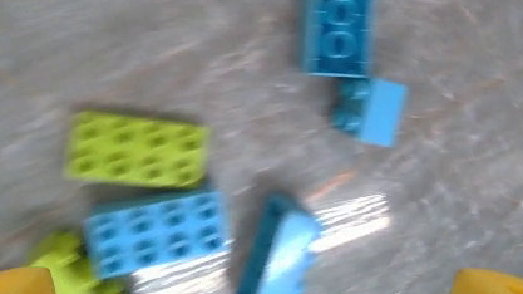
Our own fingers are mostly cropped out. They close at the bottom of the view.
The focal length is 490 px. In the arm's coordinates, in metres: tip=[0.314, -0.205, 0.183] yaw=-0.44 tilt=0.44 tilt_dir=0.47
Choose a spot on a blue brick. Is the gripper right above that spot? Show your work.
Blue brick: at (269, 289)
Spot straight below the gripper: (165, 148)
Offset right in the picture ~ 0.045 m
Offset up in the picture ~ -0.070 m
Picture right, in the arm's axes = (cos(yaw), sin(yaw)) = (cos(-0.44), sin(-0.44)) = (0.905, -0.426)
Picture up, in the arm's axes = (-sin(yaw), cos(yaw)) = (0.426, 0.905)
Move = offset right * picture right + offset up * picture up = 0.045 * (0.905, -0.426) + (-0.070) * (0.426, 0.905) = (0.011, -0.083) m
New position = tip + move = (0.314, -0.205) + (0.011, -0.083) = (0.325, -0.288) m
Distance to move = sqrt(0.011**2 + (-0.083)**2) = 0.084 m
Lined up (within 0.02 m)? 0.084 >= 0.02, so no
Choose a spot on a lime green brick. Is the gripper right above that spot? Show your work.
Lime green brick: at (118, 150)
Spot straight below the gripper: (165, 148)
Offset right in the picture ~ -0.022 m
Offset up in the picture ~ 0.001 m
Picture right, in the arm's axes = (cos(yaw), sin(yaw)) = (cos(-0.44), sin(-0.44)) = (0.905, -0.426)
Picture up, in the arm's axes = (-sin(yaw), cos(yaw)) = (0.426, 0.905)
Move = offset right * picture right + offset up * picture up = -0.022 * (0.905, -0.426) + 0.001 * (0.426, 0.905) = (-0.019, 0.010) m
New position = tip + move = (0.314, -0.205) + (-0.019, 0.010) = (0.295, -0.195) m
Distance to move = sqrt((-0.019)**2 + 0.010**2) = 0.021 m
Lined up (within 0.02 m)? 0.021 >= 0.02, so no
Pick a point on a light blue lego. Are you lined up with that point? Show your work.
Light blue lego: at (366, 113)
Spot straight below the gripper: (165, 148)
Offset right in the picture ~ 0.096 m
Offset up in the picture ~ 0.015 m
Picture right, in the arm's axes = (cos(yaw), sin(yaw)) = (cos(-0.44), sin(-0.44)) = (0.905, -0.426)
Picture up, in the arm's axes = (-sin(yaw), cos(yaw)) = (0.426, 0.905)
Move = offset right * picture right + offset up * picture up = 0.096 * (0.905, -0.426) + 0.015 * (0.426, 0.905) = (0.093, -0.027) m
New position = tip + move = (0.314, -0.205) + (0.093, -0.027) = (0.407, -0.232) m
Distance to move = sqrt(0.093**2 + (-0.027)**2) = 0.097 m
Lined up (within 0.02 m)? 0.097 >= 0.02, so no
